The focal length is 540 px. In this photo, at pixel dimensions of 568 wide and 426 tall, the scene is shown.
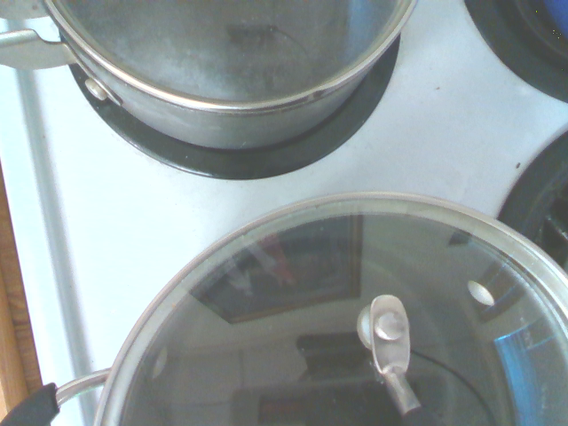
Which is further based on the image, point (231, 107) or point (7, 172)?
point (7, 172)

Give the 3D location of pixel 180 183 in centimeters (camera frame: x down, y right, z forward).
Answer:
(-1.4, -5.8, 30.0)

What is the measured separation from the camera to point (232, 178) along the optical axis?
11.89 inches

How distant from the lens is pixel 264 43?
216mm

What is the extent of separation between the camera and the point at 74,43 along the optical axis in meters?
0.209

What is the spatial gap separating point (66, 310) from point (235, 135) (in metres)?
0.133

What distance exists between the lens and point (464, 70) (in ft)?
1.064

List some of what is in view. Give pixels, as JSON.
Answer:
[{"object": "lid", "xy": [293, 311]}]

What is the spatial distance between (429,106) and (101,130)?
188 mm

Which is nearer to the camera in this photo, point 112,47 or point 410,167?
point 112,47

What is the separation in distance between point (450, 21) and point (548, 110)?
0.081 meters

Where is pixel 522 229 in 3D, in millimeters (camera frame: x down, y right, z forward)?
(13, 138, 317)

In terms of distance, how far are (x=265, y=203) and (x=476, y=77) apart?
5.82 inches

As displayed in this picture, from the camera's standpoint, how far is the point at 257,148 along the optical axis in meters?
0.291

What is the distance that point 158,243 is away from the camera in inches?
11.68

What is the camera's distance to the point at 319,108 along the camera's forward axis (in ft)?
0.811

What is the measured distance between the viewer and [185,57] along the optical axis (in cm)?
21.2
